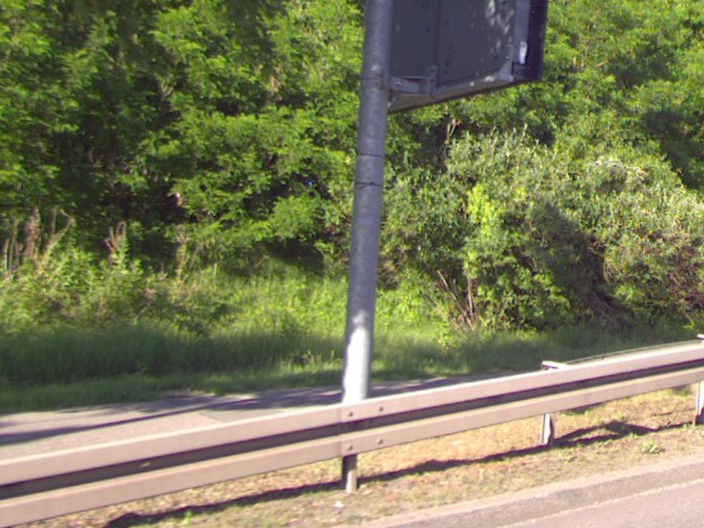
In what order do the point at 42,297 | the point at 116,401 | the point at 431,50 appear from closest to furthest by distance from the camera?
the point at 431,50 → the point at 116,401 → the point at 42,297

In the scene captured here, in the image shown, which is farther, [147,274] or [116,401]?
[147,274]

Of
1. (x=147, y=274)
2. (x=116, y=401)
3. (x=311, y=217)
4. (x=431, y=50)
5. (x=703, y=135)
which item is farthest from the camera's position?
(x=703, y=135)

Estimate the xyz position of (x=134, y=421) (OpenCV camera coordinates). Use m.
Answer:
(-1.69, 1.21, 8.41)

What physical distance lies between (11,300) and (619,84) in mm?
12279

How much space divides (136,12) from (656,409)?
5.55 m

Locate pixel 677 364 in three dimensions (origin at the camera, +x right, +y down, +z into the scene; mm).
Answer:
(2622, 782, 7886)

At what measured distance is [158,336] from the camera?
11134mm

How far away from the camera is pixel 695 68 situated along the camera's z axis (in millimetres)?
23105

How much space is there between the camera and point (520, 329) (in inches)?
594

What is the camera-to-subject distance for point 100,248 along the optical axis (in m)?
16.2

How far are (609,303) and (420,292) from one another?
354 centimetres

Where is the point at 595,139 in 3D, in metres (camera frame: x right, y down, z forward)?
(4.48, -2.21, 18.16)

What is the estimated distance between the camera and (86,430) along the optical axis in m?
8.06

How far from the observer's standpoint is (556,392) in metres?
7.04

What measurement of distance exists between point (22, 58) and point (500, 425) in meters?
8.75

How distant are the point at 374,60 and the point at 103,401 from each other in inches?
157

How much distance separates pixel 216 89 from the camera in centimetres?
1552

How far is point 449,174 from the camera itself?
51.2ft

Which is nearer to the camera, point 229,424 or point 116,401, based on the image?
point 229,424

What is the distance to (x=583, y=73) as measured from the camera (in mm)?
18197

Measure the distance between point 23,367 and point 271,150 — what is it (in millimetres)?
6283

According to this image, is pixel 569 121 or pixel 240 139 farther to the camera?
pixel 569 121
